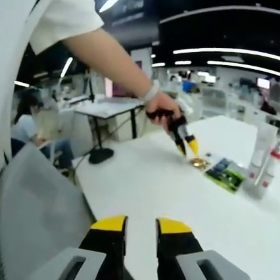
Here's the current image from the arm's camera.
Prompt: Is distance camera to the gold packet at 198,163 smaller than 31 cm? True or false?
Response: false

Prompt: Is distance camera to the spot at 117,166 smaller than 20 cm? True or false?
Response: false

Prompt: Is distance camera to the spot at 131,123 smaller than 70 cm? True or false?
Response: false

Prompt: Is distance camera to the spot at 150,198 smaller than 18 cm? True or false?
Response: false

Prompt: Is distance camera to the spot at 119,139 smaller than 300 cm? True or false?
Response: true

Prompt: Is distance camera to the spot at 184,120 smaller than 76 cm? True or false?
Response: true

